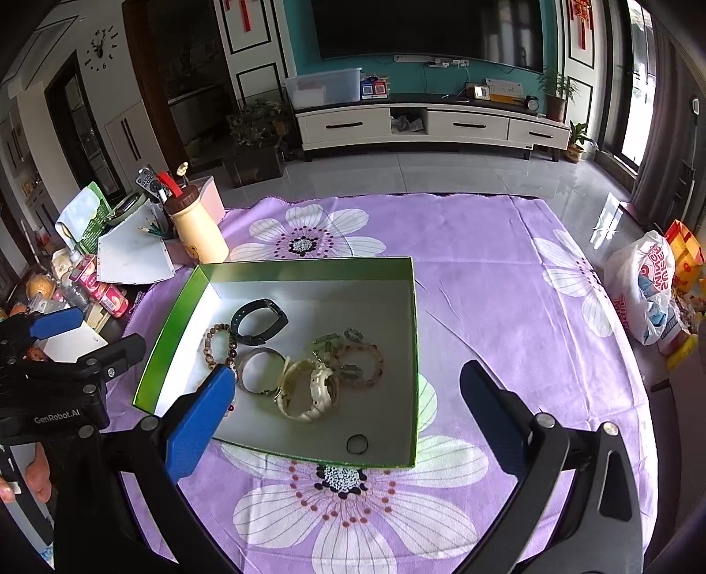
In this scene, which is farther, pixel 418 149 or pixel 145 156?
pixel 145 156

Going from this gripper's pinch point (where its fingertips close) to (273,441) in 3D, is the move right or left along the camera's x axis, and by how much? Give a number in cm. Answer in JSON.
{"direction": "left", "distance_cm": 7.8}

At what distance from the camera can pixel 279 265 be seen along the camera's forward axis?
0.310 meters

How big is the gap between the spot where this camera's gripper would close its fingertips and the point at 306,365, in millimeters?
161

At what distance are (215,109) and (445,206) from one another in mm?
3717

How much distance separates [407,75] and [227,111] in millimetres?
2693

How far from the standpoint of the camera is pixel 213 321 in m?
0.349

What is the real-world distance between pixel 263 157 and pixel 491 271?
1633 mm

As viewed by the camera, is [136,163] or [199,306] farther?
[136,163]

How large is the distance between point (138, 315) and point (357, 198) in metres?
0.472

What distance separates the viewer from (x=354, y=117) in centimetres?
149.6

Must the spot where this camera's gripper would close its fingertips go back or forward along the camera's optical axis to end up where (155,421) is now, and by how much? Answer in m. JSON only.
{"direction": "back", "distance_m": 0.065}

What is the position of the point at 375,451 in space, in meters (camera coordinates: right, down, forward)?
(0.024, 0.153, 0.220)

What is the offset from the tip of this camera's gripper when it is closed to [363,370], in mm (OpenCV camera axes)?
(14, 52, 150)

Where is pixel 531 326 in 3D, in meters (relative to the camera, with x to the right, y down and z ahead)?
(0.229, 0.050, 0.282)

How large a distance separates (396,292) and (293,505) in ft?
0.860

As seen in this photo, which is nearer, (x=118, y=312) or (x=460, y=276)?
(x=460, y=276)

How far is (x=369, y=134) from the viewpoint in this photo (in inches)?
62.36

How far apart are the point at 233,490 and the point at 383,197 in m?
0.525

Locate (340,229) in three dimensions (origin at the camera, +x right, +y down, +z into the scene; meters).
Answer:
(-0.015, -0.097, 0.454)

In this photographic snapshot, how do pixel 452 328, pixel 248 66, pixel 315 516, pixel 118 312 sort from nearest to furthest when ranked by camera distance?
pixel 315 516, pixel 452 328, pixel 118 312, pixel 248 66

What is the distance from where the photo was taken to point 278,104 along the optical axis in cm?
154.7

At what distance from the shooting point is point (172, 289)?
40.8 centimetres

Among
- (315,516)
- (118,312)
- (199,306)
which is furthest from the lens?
(118,312)

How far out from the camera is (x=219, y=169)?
2042mm

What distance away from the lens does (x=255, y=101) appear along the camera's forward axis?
1.592m

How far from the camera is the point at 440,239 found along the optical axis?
40.8 cm
